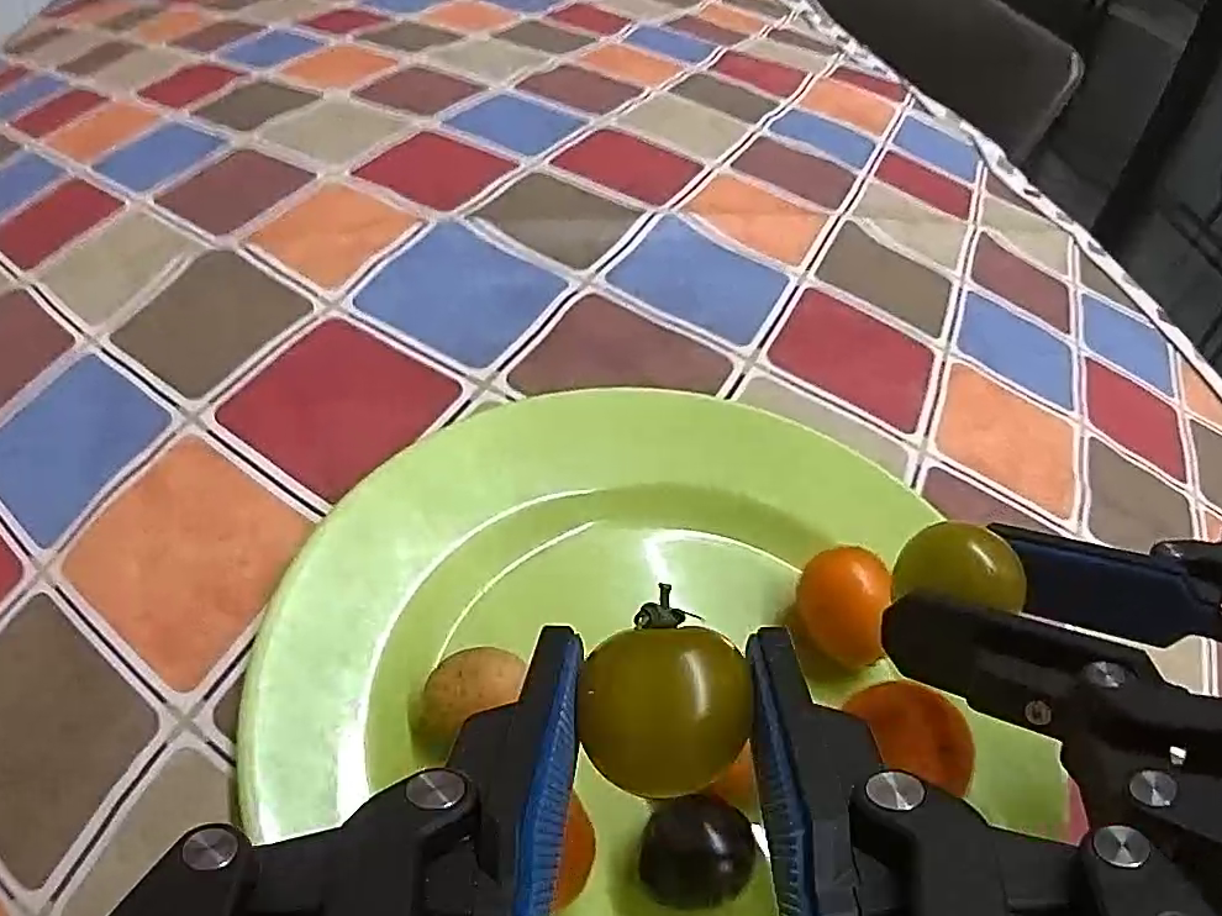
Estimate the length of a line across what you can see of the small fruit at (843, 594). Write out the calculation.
Actual span ≈ 3.2 cm
Edges: (833, 659), (852, 547)
Apparent span = √((852 - 833)² + (659 - 547)²) = 114 px
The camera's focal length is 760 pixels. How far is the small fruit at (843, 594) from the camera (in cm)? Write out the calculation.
Distance from the camera = focal length × actual span / apparent span = 760 × 3.2 / 114 = 21.3 cm
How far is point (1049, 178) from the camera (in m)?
1.484
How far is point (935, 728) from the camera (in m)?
0.167
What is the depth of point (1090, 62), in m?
1.290
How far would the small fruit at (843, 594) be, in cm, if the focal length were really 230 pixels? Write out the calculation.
Distance from the camera = focal length × actual span / apparent span = 230 × 3.2 / 114 = 6.5 cm
